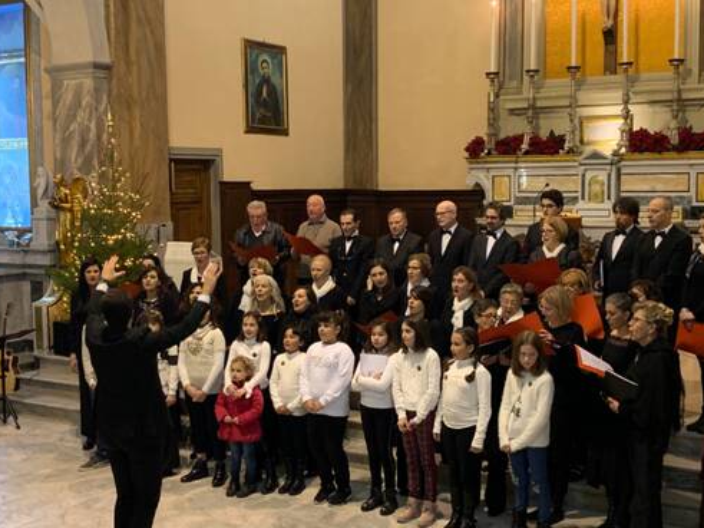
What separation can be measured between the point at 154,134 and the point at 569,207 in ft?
15.6

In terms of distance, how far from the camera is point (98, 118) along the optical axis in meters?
9.99

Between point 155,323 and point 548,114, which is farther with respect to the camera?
point 548,114

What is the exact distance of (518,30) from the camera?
40.7 feet

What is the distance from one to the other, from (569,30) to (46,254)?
6.86 m

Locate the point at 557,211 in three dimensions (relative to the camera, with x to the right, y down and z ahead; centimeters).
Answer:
(145, -37, 684)

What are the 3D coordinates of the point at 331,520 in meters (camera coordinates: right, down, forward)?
(-0.12, 1.60, 6.06)

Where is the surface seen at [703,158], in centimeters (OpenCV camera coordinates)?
(380, -114, 1046)

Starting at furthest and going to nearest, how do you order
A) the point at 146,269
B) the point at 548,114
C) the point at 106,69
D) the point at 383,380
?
the point at 548,114, the point at 106,69, the point at 146,269, the point at 383,380

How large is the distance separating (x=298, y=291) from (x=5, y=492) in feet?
8.14

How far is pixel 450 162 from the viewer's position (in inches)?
512

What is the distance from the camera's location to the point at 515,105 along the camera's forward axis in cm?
1225

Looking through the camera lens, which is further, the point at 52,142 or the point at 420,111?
the point at 420,111

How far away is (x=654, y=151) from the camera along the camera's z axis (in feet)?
35.1

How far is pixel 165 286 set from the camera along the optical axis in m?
7.54

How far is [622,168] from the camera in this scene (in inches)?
427

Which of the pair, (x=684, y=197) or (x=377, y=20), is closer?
(x=684, y=197)

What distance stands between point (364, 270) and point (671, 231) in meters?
2.32

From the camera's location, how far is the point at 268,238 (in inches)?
325

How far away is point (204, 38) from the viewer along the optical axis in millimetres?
10985

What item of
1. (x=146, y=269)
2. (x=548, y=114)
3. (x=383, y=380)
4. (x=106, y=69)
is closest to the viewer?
(x=383, y=380)

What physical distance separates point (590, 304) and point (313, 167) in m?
7.34

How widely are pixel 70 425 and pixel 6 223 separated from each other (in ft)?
12.3
